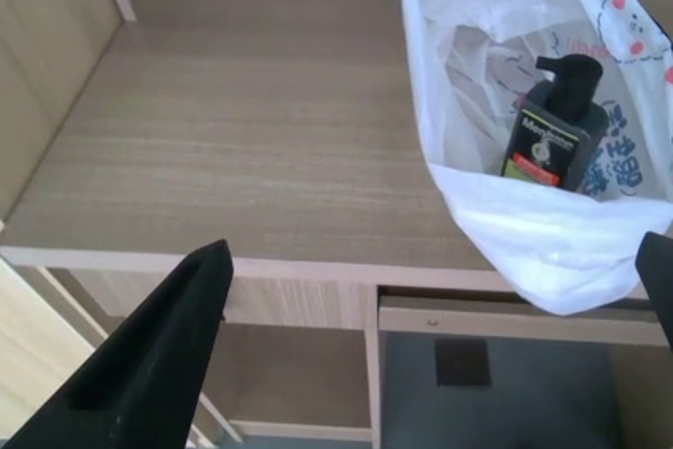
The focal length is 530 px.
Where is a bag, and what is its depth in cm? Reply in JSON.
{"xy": [559, 238], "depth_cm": 35.8}
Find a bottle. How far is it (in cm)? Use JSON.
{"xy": [562, 123], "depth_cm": 38.1}
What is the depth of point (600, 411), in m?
1.085
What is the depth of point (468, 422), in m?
1.071
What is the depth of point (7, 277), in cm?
47.6
